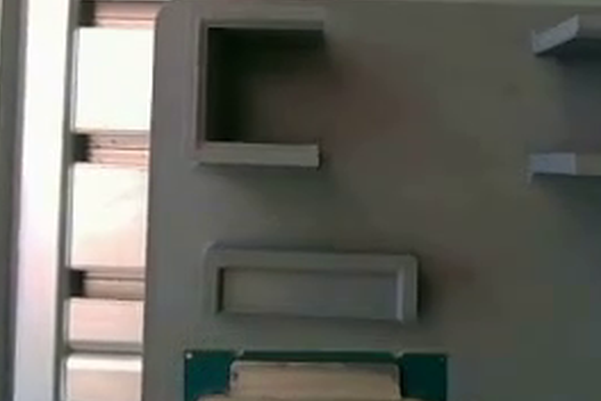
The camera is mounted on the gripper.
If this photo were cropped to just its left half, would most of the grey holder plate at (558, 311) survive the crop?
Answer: no
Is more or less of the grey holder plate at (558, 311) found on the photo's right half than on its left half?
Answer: more
